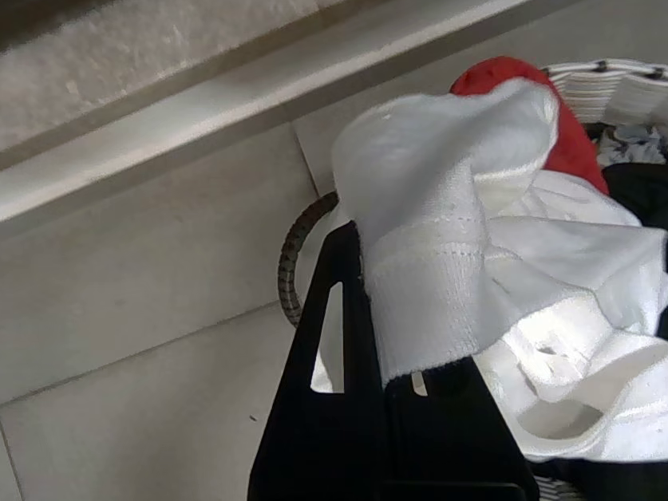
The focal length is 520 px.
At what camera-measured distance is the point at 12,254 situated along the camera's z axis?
0.801 metres

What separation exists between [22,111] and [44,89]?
31 mm

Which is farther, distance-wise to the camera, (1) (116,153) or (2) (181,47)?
(1) (116,153)

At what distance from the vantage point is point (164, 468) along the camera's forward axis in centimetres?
76.5

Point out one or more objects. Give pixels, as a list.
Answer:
- T-shirt [447, 270]

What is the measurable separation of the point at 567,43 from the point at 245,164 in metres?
0.486

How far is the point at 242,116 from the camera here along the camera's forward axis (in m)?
0.695

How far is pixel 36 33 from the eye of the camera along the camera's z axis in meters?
0.499

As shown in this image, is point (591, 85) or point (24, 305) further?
point (24, 305)

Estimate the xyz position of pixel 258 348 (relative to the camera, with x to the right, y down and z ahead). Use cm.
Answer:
(-11.2, 14.4, 76.1)

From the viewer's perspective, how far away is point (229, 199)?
2.541 feet

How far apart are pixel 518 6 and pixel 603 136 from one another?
27.4cm

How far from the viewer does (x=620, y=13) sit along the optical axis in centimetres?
72.0

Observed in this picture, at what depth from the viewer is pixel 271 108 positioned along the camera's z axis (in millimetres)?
700

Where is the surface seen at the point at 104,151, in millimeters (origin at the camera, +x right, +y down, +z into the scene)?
(-301, -129, 671)

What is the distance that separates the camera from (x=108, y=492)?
77.0 cm

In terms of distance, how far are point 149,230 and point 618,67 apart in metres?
0.639

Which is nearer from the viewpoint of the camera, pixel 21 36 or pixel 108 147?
pixel 21 36
